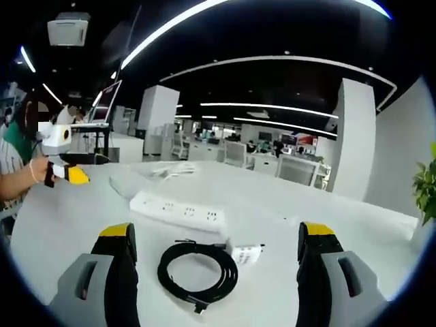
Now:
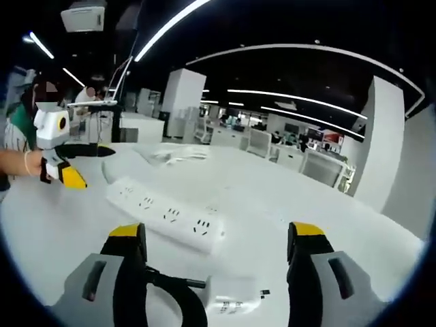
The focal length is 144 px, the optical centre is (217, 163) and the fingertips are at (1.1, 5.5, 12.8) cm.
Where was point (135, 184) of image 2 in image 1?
[153, 196]
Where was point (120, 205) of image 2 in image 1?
[146, 211]
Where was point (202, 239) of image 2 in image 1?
[213, 224]
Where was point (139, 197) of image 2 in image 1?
[160, 204]
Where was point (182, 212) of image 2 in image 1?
[196, 210]
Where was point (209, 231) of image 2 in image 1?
[217, 218]
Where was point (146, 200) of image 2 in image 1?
[167, 205]
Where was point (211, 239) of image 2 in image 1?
[219, 223]
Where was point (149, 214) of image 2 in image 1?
[172, 213]
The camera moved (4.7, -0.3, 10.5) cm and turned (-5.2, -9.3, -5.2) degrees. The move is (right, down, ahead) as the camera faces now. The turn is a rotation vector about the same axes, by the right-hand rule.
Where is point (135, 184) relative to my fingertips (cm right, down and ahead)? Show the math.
Match in image 1: (153, 196)
Lens distortion: too large to triangulate
Depth by eye ≈ 24.0 cm
Right of the camera ≈ -15.3 cm
Down from the camera ≈ 3.9 cm
From the fingertips = (right, down, depth) - fingertips = (-15.3, 3.9, 24.0) - (1.1, 5.5, 12.8) = (-16.4, -1.6, 11.2) cm
Between the fingers? no
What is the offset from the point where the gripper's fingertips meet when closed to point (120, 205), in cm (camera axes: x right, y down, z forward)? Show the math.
Match in image 1: (146, 211)
Lens distortion: too large to triangulate
Depth by eye ≈ 19.3 cm
Right of the camera ≈ -15.9 cm
Down from the camera ≈ 7.0 cm
From the fingertips = (right, down, depth) - fingertips = (-15.9, 7.0, 19.3) - (1.1, 5.5, 12.8) = (-17.0, 1.5, 6.5) cm
Between the fingers? no
